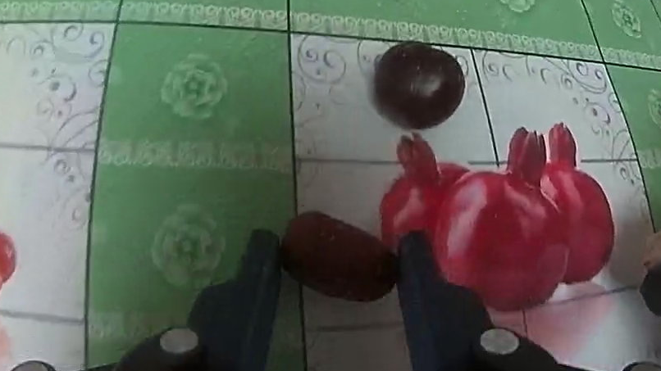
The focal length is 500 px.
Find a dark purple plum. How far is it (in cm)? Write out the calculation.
Position in the image: (418, 84)
Edges: (371, 73), (460, 103)
Size in pixels = √((460 − 371)² + (103 − 73)²) = 94 px
Real size ≈ 2.9 cm
Distance = focal length × real size / size in pixels = 500 × 2.9 / 94 = 15.4 cm
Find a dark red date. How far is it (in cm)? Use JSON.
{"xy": [340, 269], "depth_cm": 11.6}
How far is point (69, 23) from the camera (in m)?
0.151
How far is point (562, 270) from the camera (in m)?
0.148
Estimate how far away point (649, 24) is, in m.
0.218
